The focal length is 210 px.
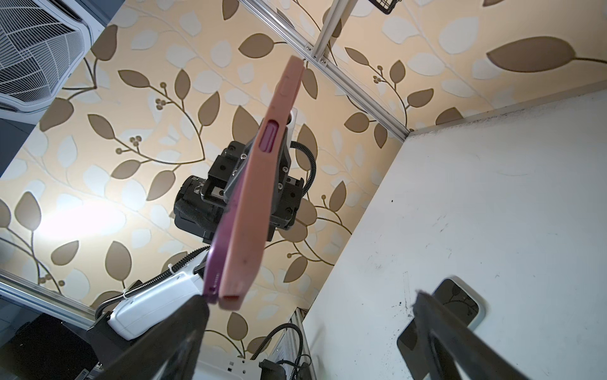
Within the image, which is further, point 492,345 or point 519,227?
point 519,227

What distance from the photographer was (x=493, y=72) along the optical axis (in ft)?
1.389

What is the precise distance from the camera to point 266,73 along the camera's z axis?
70.7cm

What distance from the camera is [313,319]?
0.651 meters

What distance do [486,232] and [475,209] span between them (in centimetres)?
5.1

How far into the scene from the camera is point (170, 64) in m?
0.649

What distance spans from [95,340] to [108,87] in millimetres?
623

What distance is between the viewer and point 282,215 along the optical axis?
246 millimetres

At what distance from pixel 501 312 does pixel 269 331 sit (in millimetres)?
688

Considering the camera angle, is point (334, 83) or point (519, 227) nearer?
point (519, 227)

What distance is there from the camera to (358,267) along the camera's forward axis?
0.596m

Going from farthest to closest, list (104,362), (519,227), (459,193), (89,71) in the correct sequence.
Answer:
1. (89,71)
2. (459,193)
3. (104,362)
4. (519,227)

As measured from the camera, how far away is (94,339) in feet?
1.085

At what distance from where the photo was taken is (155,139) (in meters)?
0.652

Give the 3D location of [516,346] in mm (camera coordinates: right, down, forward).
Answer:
(251, 181, 256)

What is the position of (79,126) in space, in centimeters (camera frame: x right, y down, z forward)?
(-65.7, -15.9, 60.9)

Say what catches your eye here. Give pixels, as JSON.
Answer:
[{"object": "purple phone", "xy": [220, 253]}]

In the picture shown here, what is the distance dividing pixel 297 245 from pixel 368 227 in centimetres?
25.7
